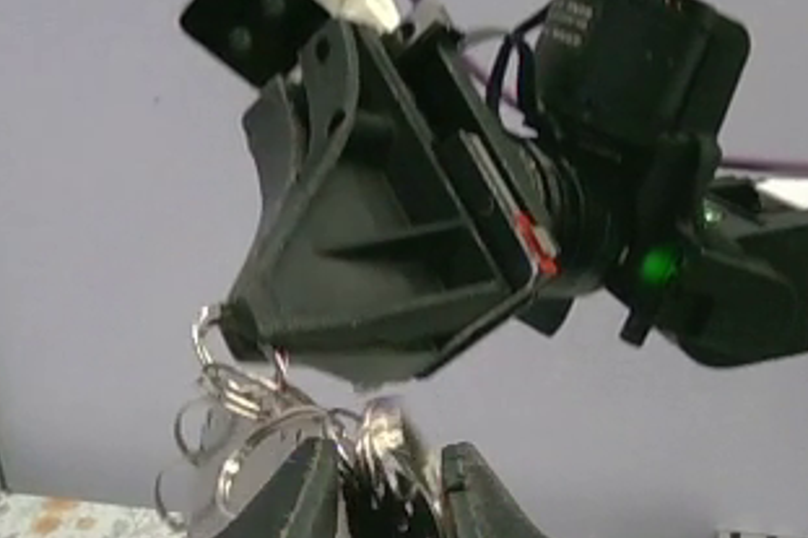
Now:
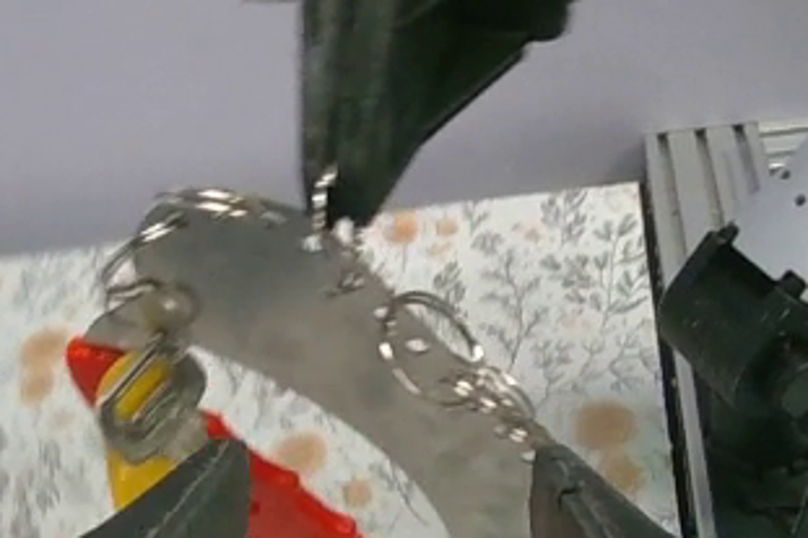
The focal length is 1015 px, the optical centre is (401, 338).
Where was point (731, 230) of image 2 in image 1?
out of view
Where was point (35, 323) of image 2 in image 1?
out of view
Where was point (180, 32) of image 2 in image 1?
hidden
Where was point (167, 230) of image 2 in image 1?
moved
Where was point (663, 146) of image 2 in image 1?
out of view
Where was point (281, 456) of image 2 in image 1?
out of view
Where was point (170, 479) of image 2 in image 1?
on the gripper
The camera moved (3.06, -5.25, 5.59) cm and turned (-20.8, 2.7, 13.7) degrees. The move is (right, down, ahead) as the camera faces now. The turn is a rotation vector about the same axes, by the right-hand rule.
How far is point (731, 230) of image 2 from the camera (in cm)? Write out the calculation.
In image 1: out of view, so can't triangulate
Estimated depth ≈ 51.4 cm
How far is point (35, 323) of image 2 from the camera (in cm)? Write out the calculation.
In image 1: out of view, so can't triangulate
Estimated depth ≈ 83.8 cm
